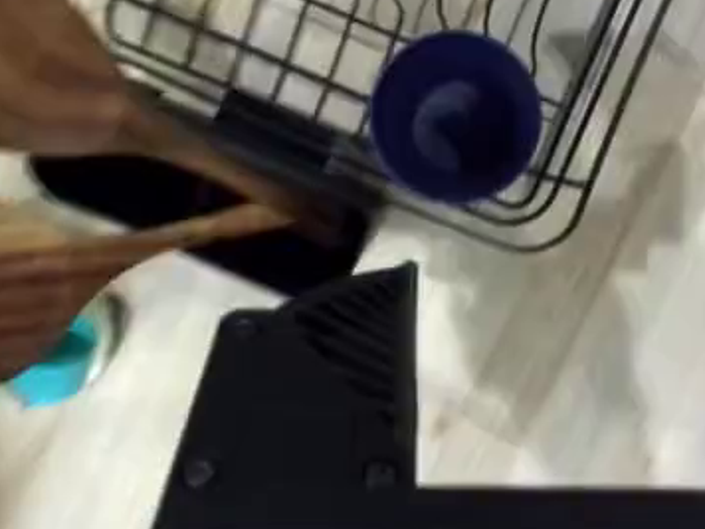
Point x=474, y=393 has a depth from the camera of 450 millimeters.
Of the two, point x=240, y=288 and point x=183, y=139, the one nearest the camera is point x=183, y=139.
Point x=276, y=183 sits 339 millimeters from the camera.
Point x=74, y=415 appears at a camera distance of 491 millimeters.
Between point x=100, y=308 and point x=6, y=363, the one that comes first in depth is point x=6, y=363.
